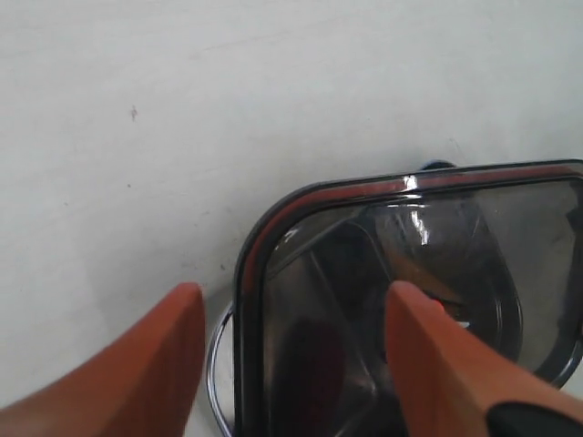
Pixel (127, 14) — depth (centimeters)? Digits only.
24.9
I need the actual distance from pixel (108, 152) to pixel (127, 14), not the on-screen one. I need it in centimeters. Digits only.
8.0
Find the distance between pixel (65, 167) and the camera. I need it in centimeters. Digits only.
21.8
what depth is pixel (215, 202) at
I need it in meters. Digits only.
0.260
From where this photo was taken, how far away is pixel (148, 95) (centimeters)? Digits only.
24.8
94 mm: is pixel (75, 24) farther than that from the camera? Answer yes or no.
yes
